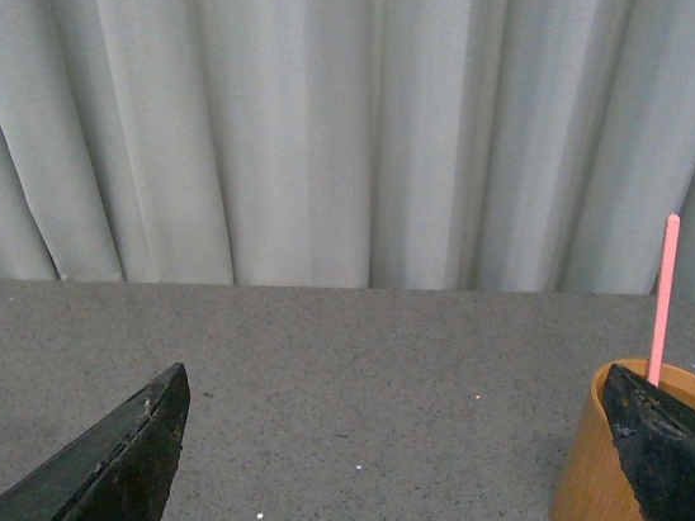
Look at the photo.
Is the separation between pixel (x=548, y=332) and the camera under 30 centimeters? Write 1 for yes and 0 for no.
0
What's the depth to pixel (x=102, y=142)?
57.1 centimeters
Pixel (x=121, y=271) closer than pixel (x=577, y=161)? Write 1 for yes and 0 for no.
0
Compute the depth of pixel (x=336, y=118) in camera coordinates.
52.6 centimeters
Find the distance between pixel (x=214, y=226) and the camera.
60.0 centimeters
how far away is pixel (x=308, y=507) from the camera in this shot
37.7 centimeters
